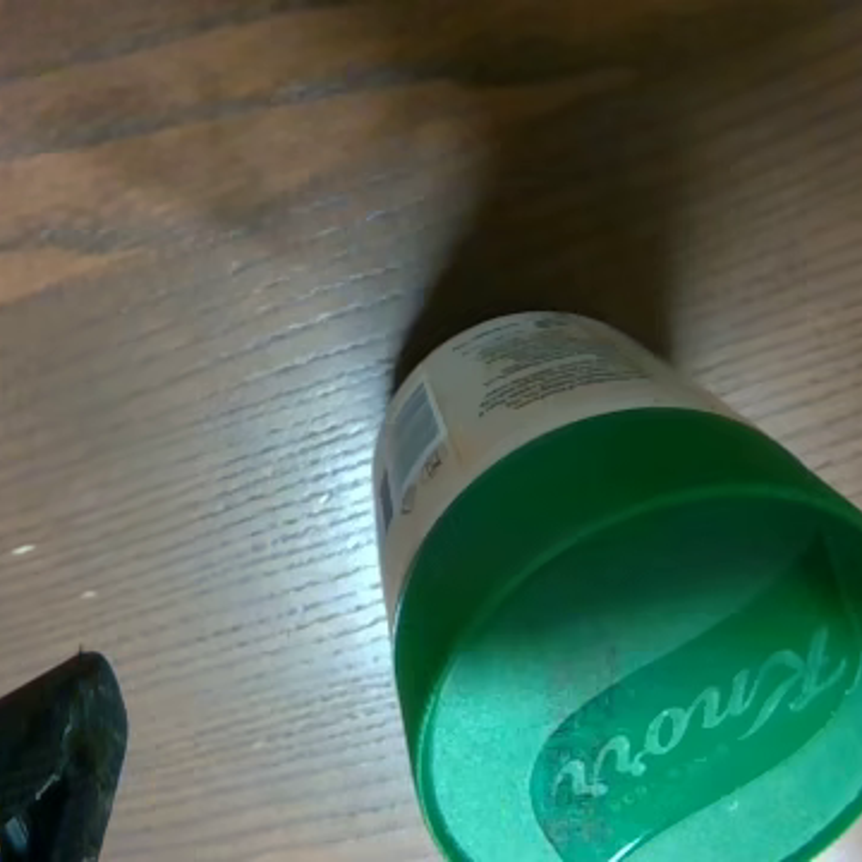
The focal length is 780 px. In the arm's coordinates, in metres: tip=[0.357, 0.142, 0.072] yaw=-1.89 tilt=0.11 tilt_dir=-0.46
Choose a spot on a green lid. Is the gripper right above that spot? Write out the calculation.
Green lid: pixel (662, 602)
Where the gripper would land: (491, 712)
Offset right in the picture ≈ 0.019 m
Offset up in the picture ≈ 0.017 m
Picture right, in the arm's axes = (cos(yaw), sin(yaw)) = (cos(-1.89), sin(-1.89)) = (-0.314, -0.949)
Picture up, in the arm's axes = (-sin(yaw), cos(yaw)) = (0.949, -0.314)
Move = offset right × picture right + offset up × picture up = 0.019 × (-0.314, -0.949) + 0.017 × (0.949, -0.314) = (0.010, -0.023) m
Target = tip + move = (0.357, 0.142) + (0.010, -0.023) = (0.367, 0.119) m
Distance to move = √(0.010² + (-0.023)²) = 0.025 m
Lined up (within 0.02 m)? 0.025 ≥ 0.02, so no
